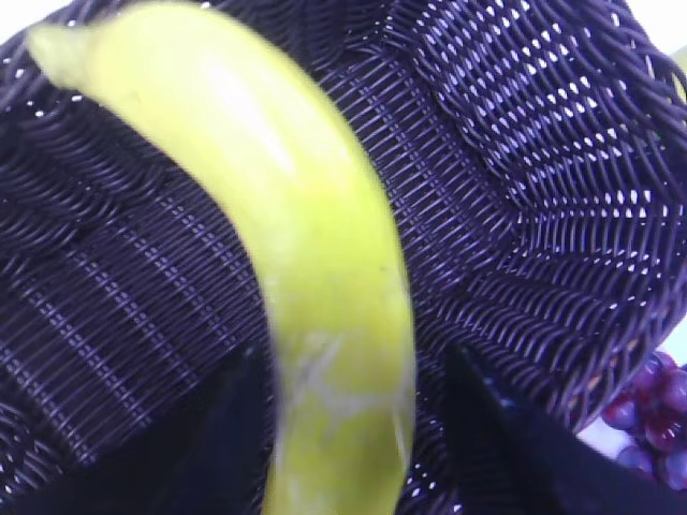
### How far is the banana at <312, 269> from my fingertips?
About 3.2 centimeters straight-line.

